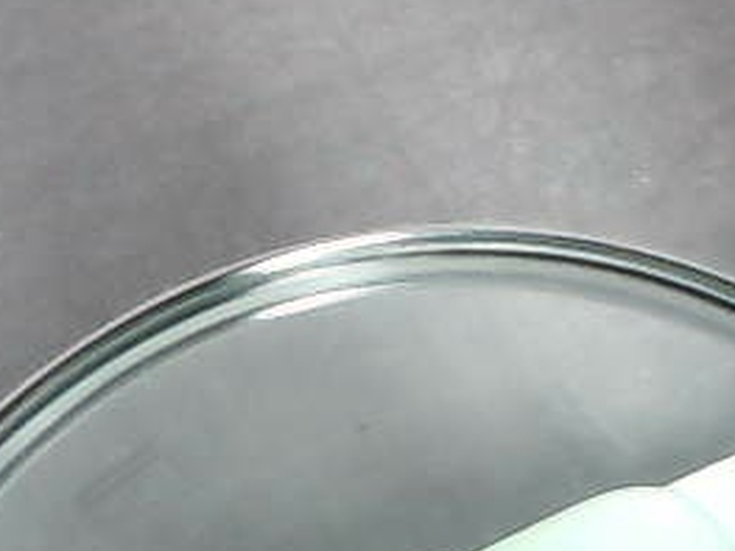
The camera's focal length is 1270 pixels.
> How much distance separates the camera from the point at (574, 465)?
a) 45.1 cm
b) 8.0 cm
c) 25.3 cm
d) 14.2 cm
a
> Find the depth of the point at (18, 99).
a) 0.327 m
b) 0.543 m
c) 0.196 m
b
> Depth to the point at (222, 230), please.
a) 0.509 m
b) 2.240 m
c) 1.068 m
a
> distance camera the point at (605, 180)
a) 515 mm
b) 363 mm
a
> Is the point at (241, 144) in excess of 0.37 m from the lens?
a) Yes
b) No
a
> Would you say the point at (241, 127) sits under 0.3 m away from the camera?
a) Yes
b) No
b
